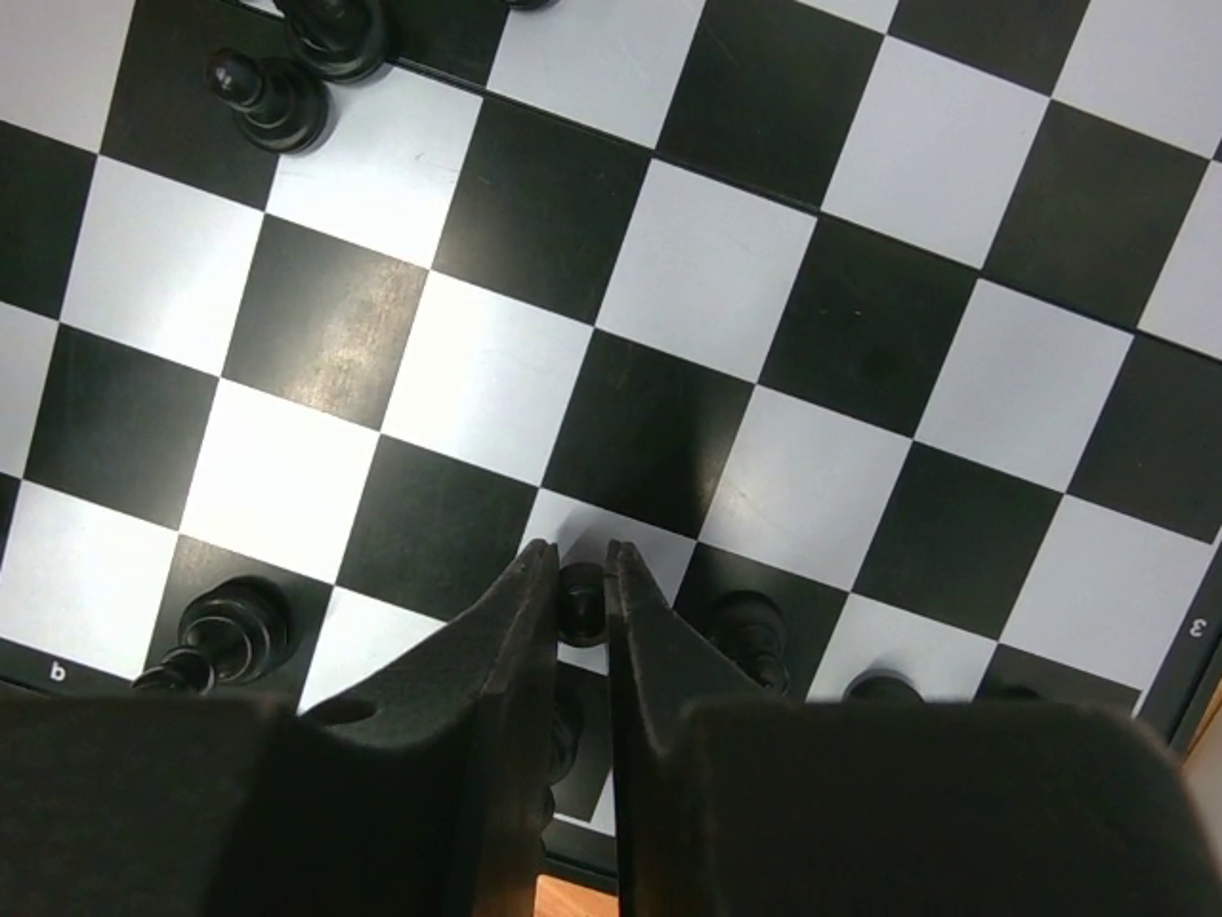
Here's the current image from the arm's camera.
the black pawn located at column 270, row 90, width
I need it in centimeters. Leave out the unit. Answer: 1.4
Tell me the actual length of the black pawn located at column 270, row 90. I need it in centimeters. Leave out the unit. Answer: 2.1
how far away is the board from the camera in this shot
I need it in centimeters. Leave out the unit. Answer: 15.0
